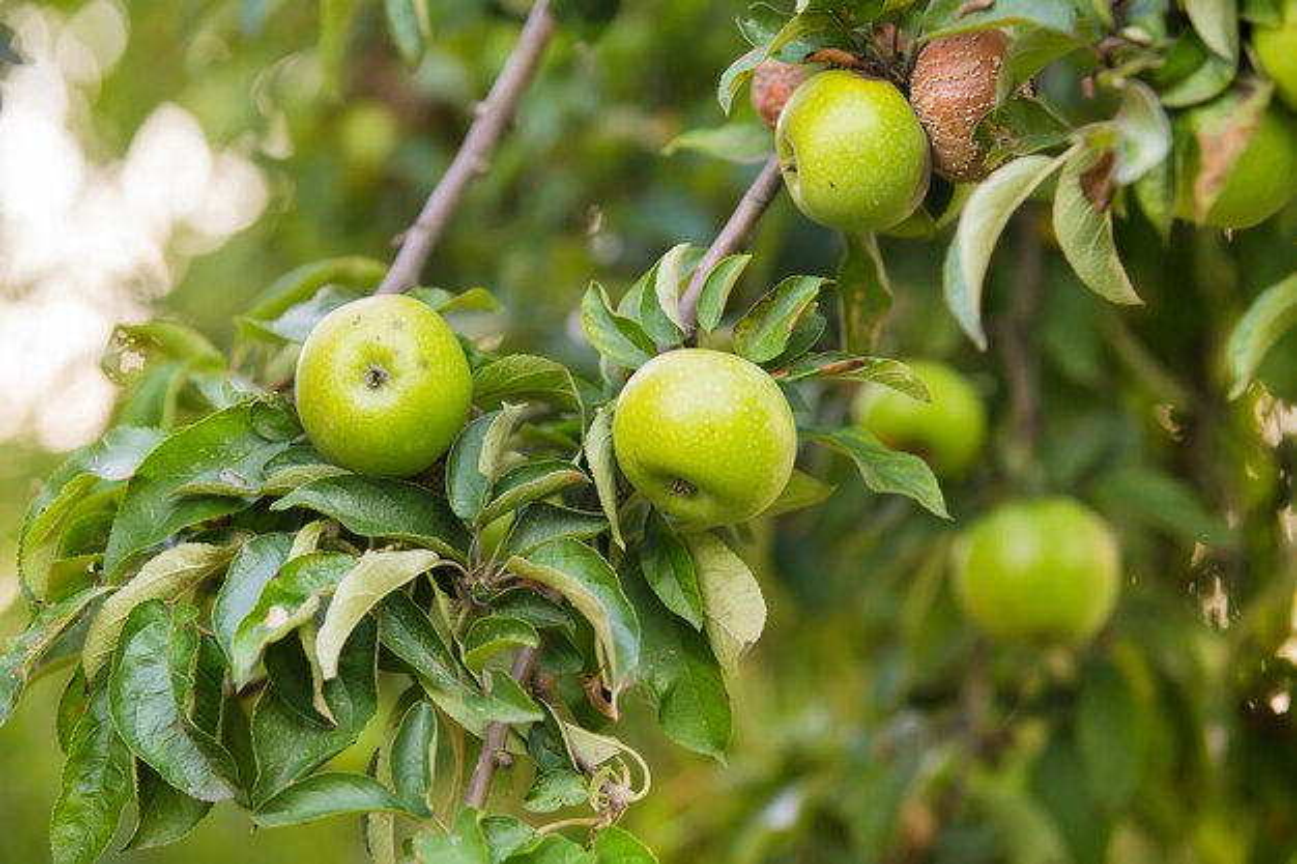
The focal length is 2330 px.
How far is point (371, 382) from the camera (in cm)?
89.2
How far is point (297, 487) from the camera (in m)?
0.867
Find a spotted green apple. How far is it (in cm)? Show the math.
Pixel: (705, 436)
Opposite edges: (626, 384), (782, 490)
Size in pixels = √((782 - 626)² + (490 - 384)²) = 189 px
Real size ≈ 7.0 cm
Distance from the camera = focal length × real size / size in pixels = 2330 × 7.0 / 189 = 86.3 cm
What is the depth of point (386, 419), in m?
0.885
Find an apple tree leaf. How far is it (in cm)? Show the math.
Pixel: (384, 510)
Opposite edges: (295, 490), (467, 533)
Size in pixels = √((467 - 295)² + (533 - 490)²) = 177 px
Real size ≈ 6.7 cm
Distance from the camera = focal length × real size / size in pixels = 2330 × 6.7 / 177 = 88.2 cm
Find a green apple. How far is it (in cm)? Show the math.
Pixel: (382, 386)
Opposite edges: (371, 297), (394, 475)
Size in pixels = √((394 - 371)² + (475 - 297)²) = 179 px
Real size ≈ 6.9 cm
Distance from the camera = focal length × real size / size in pixels = 2330 × 6.9 / 179 = 89.8 cm
